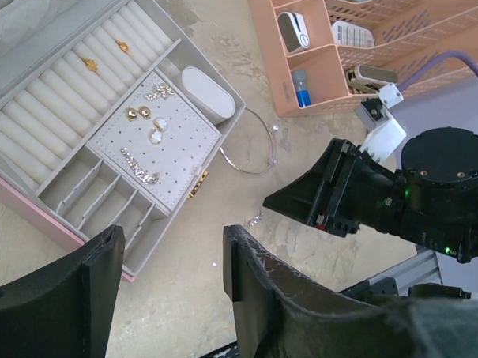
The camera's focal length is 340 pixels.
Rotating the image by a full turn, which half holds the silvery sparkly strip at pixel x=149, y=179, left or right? Left.
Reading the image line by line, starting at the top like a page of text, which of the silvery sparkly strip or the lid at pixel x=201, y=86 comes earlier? The lid.
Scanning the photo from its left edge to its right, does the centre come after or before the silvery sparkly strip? After.
